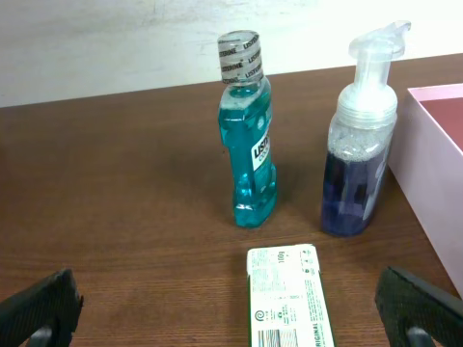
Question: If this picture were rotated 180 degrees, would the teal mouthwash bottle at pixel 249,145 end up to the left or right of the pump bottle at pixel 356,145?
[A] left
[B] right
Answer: [B]

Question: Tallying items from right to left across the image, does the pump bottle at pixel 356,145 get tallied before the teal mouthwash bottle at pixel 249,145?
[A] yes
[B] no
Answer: [A]

